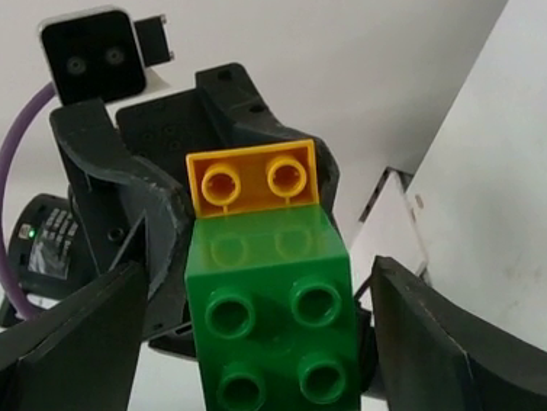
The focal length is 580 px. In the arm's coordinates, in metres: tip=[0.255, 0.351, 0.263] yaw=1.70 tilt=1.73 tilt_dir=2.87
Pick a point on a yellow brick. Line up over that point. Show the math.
Yellow brick: pixel (251, 176)
Going straight down, the gripper lands at: (258, 271)
Error right in the image ~ 0.023 m
Error up in the image ~ 0.004 m
Image right, in the arm's axes = (cos(yaw), sin(yaw)) = (cos(1.70), sin(1.70)) = (-0.129, 0.992)
Image up, in the arm's axes = (-sin(yaw), cos(yaw)) = (-0.992, -0.129)
Move = error right * image right + error up * image up = 0.023 * (-0.129, 0.992) + 0.004 * (-0.992, -0.129) = (-0.007, 0.022) m
Goal = tip + move = (0.255, 0.351) + (-0.007, 0.022) = (0.248, 0.373) m
Distance to move = sqrt((-0.007)**2 + 0.022**2) = 0.023 m
Lined up already (within 0.02 m)? 0.023 >= 0.02, so no
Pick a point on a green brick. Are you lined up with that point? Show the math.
Green brick: pixel (272, 331)
Going straight down, the gripper lands at: (258, 271)
Error right in the image ~ 0.007 m
Error up in the image ~ -0.032 m
Image right, in the arm's axes = (cos(yaw), sin(yaw)) = (cos(1.70), sin(1.70)) = (-0.129, 0.992)
Image up, in the arm's axes = (-sin(yaw), cos(yaw)) = (-0.992, -0.129)
Move = error right * image right + error up * image up = 0.007 * (-0.129, 0.992) + (-0.032) * (-0.992, -0.129) = (0.031, 0.011) m
Goal = tip + move = (0.255, 0.351) + (0.031, 0.011) = (0.286, 0.362) m
Distance to move = sqrt(0.031**2 + 0.011**2) = 0.033 m
Lined up (within 0.02 m)? 0.033 >= 0.02, so no
